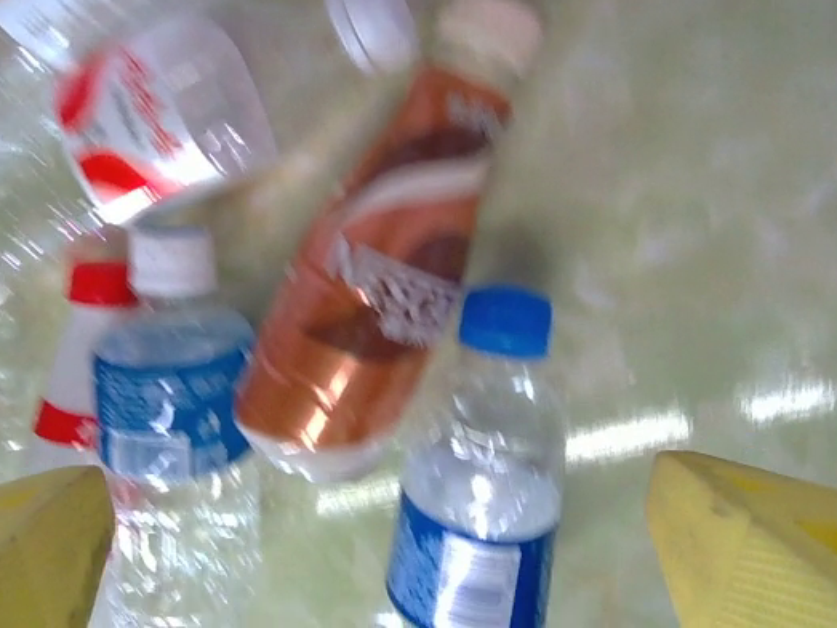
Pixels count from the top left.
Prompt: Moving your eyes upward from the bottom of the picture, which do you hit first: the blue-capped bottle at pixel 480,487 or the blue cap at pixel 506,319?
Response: the blue-capped bottle

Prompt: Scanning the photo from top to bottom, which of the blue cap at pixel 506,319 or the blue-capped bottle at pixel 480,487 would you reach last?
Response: the blue-capped bottle

